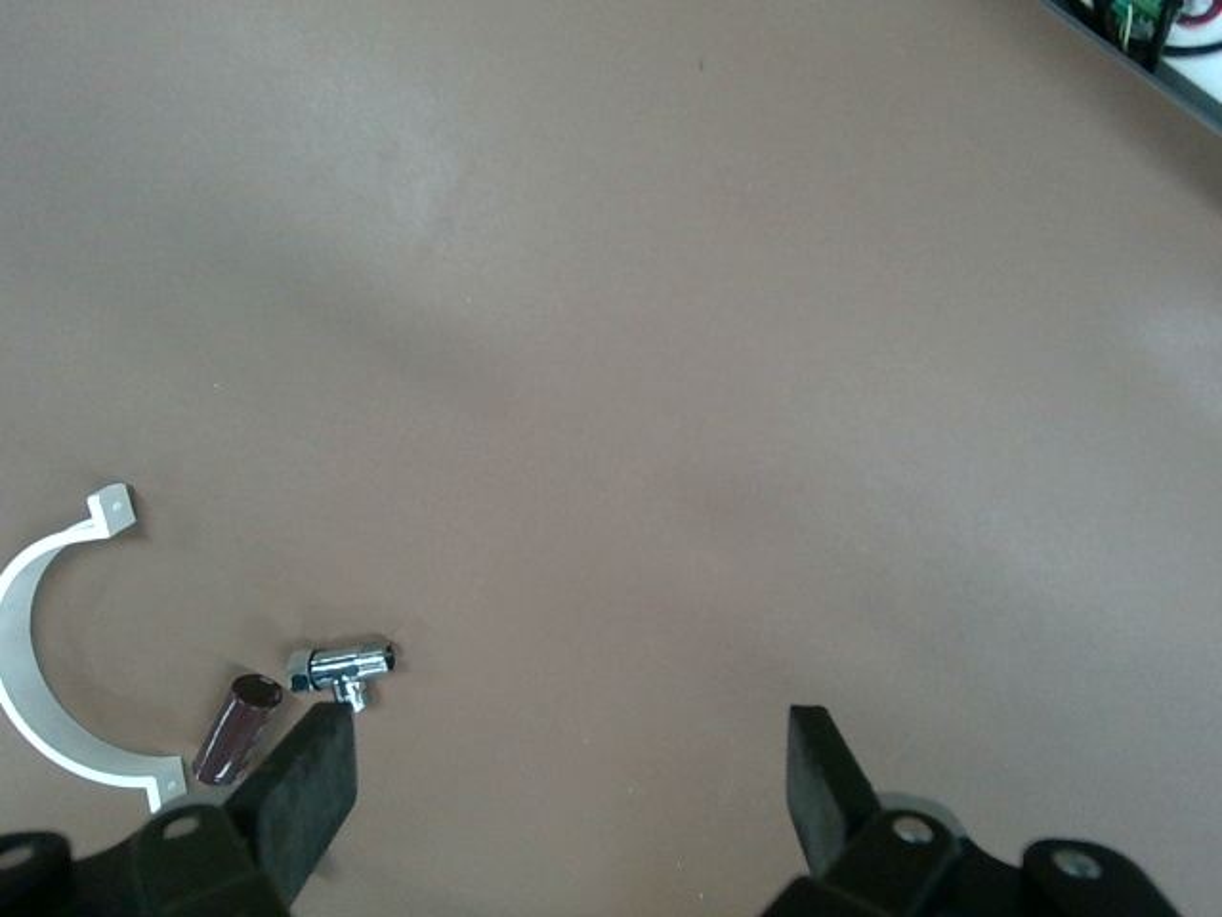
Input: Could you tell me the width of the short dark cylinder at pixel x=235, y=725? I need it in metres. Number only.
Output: 0.026
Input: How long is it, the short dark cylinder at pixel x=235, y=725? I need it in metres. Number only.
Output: 0.068
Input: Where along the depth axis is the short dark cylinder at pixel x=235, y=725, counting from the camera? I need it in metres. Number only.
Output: 0.428
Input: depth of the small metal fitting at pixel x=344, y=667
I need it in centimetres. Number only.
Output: 42.7
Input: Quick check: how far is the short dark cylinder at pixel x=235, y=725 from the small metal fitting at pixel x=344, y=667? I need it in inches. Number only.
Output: 2.9
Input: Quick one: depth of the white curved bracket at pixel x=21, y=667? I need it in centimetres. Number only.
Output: 44.6
